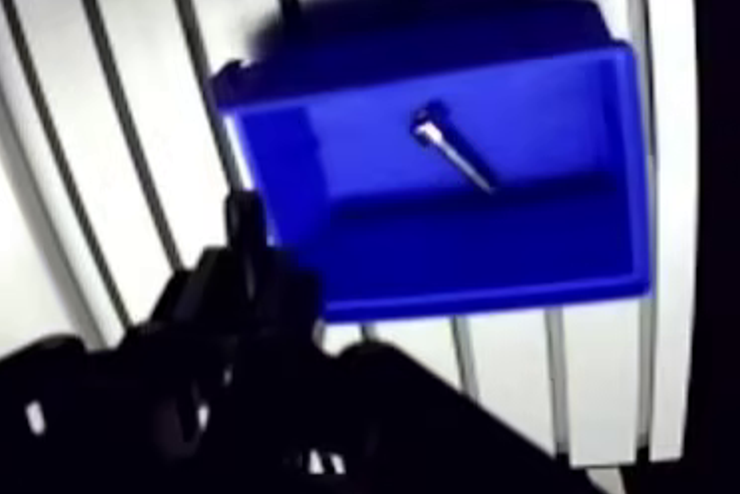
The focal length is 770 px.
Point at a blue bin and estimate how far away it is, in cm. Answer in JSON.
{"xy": [424, 247], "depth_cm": 33.5}
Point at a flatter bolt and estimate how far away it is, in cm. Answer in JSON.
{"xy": [428, 134], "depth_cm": 33.2}
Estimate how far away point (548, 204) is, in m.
0.338
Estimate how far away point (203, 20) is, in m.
0.337
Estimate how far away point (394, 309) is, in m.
0.310
